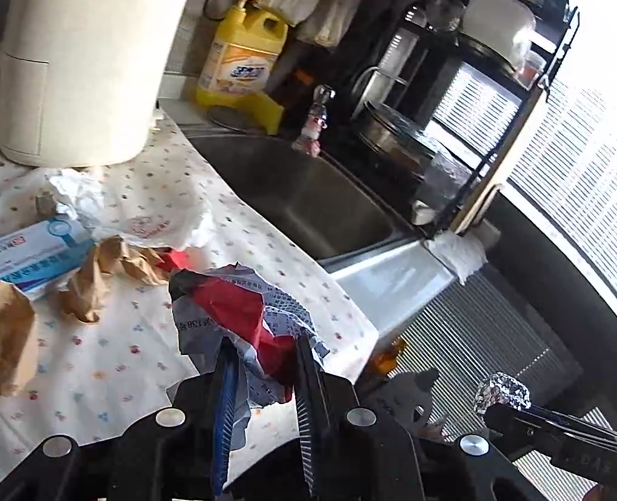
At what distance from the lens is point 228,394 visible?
0.088m

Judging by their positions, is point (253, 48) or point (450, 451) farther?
point (253, 48)

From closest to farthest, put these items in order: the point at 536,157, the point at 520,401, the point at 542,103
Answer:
1. the point at 520,401
2. the point at 542,103
3. the point at 536,157

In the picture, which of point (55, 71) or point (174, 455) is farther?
point (55, 71)

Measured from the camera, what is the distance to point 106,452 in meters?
0.061

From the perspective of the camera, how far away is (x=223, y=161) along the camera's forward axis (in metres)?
0.656

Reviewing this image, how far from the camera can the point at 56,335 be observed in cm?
22.7

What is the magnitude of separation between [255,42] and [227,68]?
2.92 inches

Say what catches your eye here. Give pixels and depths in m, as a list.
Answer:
- dish rack (468, 108): 0.815 m
- cream appliance (80, 60): 0.284 m
- yellow detergent bottle (240, 53): 0.616 m
- foil ball (502, 391): 0.227 m
- white tissue (75, 190): 0.300 m

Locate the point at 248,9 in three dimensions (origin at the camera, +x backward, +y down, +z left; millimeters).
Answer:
(-582, -447, 97)

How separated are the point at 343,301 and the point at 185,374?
0.652 feet

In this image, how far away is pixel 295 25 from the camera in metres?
0.647

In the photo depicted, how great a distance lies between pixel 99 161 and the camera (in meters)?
0.382

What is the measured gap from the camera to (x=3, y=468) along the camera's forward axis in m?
0.139

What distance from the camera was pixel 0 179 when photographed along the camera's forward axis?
0.302 meters

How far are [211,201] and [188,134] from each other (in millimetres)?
213

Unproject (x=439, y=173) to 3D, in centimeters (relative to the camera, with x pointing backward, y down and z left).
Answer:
(-64.0, -13.8, -24.1)

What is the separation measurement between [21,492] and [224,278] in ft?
0.338
